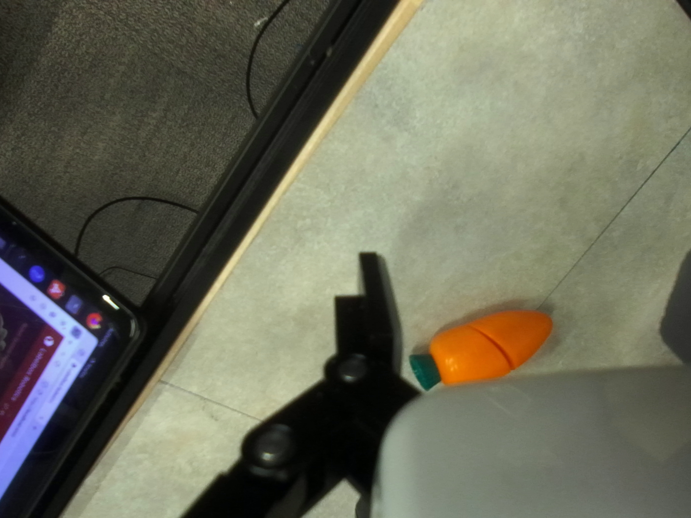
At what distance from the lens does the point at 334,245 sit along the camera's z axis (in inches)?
10.17

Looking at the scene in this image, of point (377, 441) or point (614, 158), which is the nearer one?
point (377, 441)

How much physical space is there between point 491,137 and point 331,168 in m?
0.080

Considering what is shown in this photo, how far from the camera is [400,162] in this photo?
24.8 cm

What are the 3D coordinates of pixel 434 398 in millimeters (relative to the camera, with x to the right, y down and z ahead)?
(14, 22, 81)

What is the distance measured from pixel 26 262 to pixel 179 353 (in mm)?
82

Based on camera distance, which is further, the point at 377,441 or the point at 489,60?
the point at 489,60

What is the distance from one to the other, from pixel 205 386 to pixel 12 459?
9.7 centimetres

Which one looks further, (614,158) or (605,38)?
(614,158)

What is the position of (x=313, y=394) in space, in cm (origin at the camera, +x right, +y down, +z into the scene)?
(-0.7, 2.8, 10.8)

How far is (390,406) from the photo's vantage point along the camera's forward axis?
96mm

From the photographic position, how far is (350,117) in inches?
9.21

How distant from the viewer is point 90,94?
931mm

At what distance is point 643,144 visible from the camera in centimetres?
27.4

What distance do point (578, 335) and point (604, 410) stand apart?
26.8 cm

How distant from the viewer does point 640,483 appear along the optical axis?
6.6 centimetres

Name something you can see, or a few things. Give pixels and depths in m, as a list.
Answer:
- toy carrot [490, 347]: 0.270 m

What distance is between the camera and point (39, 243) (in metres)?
0.235
